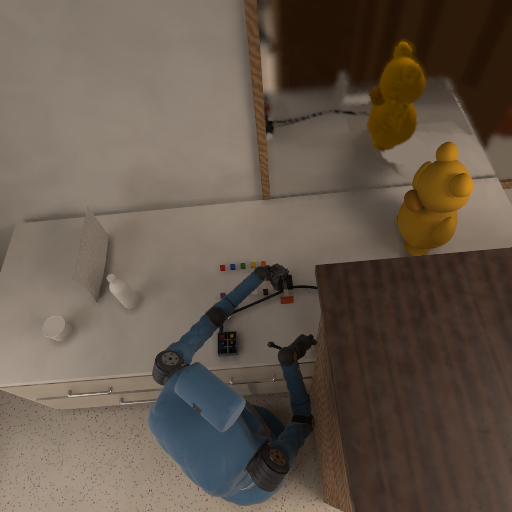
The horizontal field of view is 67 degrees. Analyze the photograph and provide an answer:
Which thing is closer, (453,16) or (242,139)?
(453,16)

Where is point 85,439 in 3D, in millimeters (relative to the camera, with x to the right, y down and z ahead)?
(-1175, 1264, 2675)

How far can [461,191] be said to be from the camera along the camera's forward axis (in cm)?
170.7

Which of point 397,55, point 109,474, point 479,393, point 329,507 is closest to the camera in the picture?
point 479,393

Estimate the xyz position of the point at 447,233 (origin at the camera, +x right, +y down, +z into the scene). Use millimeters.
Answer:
(918, -108, 1861)

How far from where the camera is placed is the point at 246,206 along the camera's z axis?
2.509m

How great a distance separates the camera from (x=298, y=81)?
1.827 meters

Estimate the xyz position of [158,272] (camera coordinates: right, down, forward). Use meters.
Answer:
(-0.579, 0.098, 2.305)

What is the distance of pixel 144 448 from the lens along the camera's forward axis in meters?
2.617

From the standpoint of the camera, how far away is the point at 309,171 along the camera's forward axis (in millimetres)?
2351

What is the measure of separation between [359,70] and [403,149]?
630 millimetres

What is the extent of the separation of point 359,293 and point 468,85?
1.362m

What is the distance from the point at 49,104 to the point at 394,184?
2.013 m

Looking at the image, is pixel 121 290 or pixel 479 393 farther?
pixel 121 290

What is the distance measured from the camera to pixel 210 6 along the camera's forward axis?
61.17 inches

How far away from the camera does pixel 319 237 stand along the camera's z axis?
7.692ft

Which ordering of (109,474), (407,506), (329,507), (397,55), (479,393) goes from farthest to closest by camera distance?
(109,474)
(329,507)
(397,55)
(479,393)
(407,506)

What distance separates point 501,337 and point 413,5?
1.323 meters

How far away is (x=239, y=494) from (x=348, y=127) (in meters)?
2.172

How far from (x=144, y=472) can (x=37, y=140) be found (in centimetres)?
213.3

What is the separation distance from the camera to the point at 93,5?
1.525 metres

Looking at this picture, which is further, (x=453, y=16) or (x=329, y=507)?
(x=329, y=507)

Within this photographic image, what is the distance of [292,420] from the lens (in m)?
1.536
